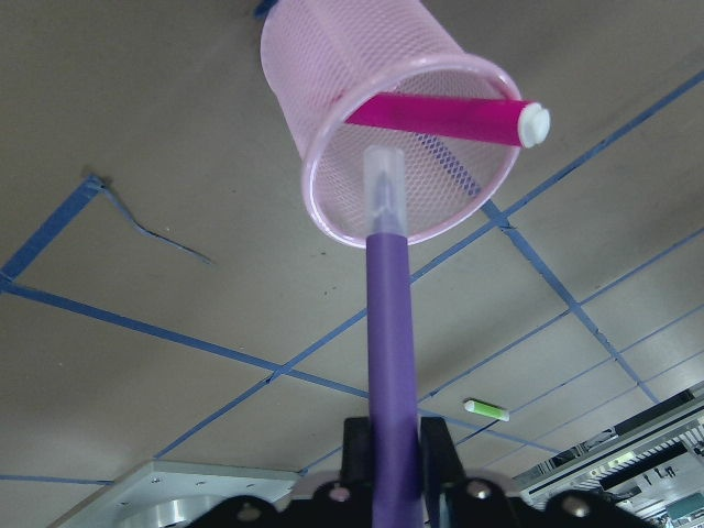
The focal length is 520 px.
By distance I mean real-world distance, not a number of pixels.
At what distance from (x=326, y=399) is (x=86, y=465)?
0.804 ft

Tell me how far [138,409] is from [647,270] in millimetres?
535

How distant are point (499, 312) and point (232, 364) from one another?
270 mm

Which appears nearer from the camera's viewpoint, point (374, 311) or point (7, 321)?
point (374, 311)

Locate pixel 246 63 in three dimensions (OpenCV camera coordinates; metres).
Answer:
(-0.054, -0.095, 0.242)

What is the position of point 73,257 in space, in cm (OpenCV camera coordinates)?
(-17.2, -0.4, 30.7)

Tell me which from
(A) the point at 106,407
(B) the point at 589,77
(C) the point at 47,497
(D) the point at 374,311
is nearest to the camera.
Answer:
(D) the point at 374,311

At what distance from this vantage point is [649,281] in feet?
1.922

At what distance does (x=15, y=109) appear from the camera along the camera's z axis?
0.231 meters

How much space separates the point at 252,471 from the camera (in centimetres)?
63.2

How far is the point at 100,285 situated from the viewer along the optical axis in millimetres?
329

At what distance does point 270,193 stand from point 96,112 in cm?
10.0

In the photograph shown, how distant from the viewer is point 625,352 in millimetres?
736

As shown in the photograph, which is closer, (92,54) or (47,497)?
(92,54)

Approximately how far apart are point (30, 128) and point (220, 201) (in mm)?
99

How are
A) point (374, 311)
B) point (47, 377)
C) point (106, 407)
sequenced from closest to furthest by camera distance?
point (374, 311), point (47, 377), point (106, 407)

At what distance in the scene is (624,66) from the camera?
314mm

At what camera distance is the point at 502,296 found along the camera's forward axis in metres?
0.502

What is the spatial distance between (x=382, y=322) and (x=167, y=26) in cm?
16.4

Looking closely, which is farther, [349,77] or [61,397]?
[61,397]

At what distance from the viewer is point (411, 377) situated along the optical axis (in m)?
0.155

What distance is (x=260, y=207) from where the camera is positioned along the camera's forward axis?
313 mm

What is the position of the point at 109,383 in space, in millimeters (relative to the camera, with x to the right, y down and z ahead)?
(-202, 96, 411)
